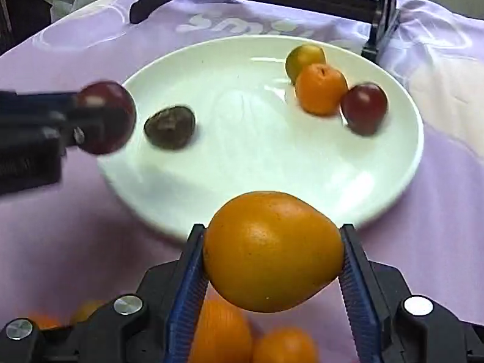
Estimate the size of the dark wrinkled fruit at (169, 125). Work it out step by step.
True size ≈ 3.4 cm
Opposite edges: (169, 107), (169, 150)
Apparent size = 150 - 107 = 43 px
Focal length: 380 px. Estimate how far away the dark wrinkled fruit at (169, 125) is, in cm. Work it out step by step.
Depth = focal length * true size / apparent size = 380 * 3.4 / 43 = 30.0 cm
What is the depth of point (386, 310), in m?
0.076
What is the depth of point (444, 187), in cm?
26.7
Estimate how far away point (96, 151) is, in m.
0.183
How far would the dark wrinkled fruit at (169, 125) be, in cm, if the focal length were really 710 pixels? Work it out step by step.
Depth = focal length * true size / apparent size = 710 * 3.4 / 43 = 56.1 cm
